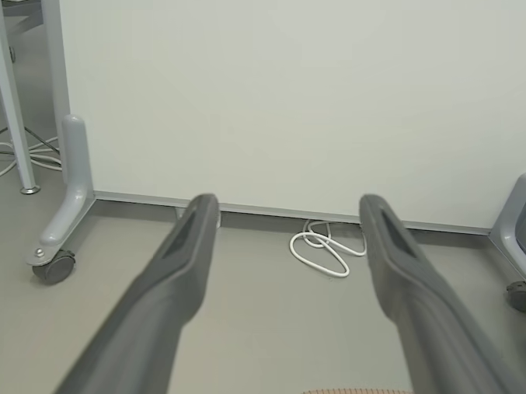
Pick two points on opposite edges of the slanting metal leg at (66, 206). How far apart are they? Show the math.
Physical size ≈ 24.5 cm
Opposite edges: (52, 260), (86, 131)
Apparent size = √((86 - 52)² + (260 - 131)²) = 133 px
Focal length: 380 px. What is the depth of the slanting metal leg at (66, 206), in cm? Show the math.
Distance = focal length · physical size / apparent size = 380 · 24.5 / 133 = 70.0 cm
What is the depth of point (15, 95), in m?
0.81
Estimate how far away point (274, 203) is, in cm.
83.4
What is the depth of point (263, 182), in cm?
80.5
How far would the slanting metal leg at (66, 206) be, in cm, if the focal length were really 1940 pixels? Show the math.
Distance = focal length · physical size / apparent size = 1940 · 24.5 / 133 = 357.4 cm
